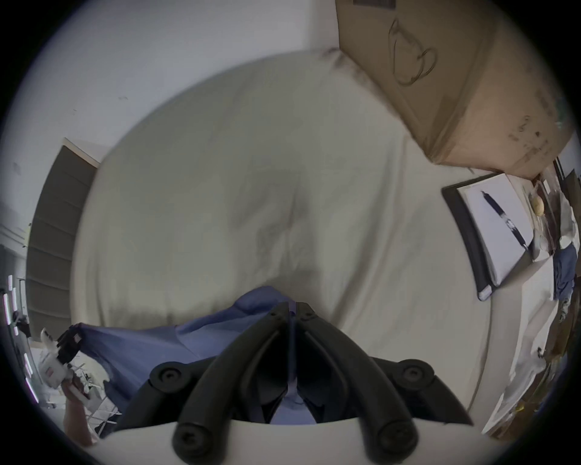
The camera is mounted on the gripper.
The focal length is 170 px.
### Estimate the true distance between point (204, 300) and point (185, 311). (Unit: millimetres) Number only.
39

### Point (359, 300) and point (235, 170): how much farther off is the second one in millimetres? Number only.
73

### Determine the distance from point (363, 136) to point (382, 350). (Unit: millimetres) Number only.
276

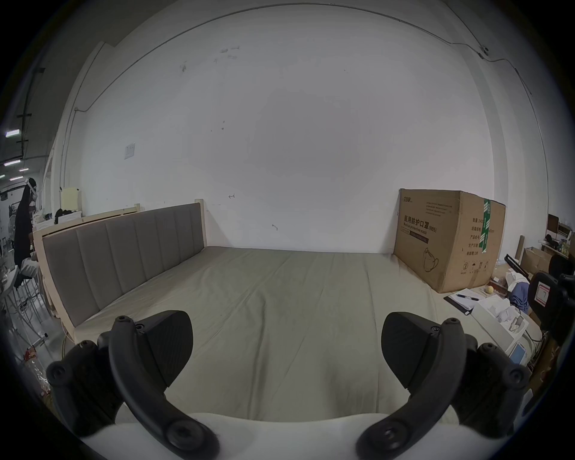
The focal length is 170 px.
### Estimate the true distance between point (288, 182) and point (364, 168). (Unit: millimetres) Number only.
555

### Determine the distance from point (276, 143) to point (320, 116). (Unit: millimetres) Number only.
377

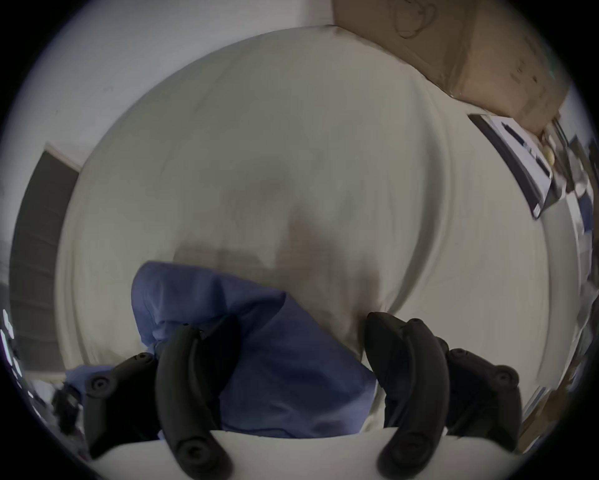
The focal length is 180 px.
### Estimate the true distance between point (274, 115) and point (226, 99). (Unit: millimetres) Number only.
83

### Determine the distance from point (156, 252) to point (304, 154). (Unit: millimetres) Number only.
139

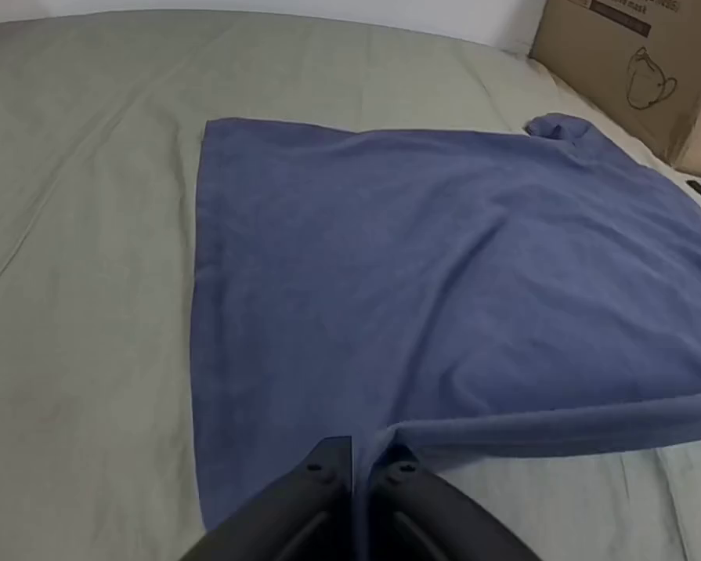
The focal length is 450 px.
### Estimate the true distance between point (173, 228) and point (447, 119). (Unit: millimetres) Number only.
401

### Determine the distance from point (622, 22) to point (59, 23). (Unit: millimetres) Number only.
1233

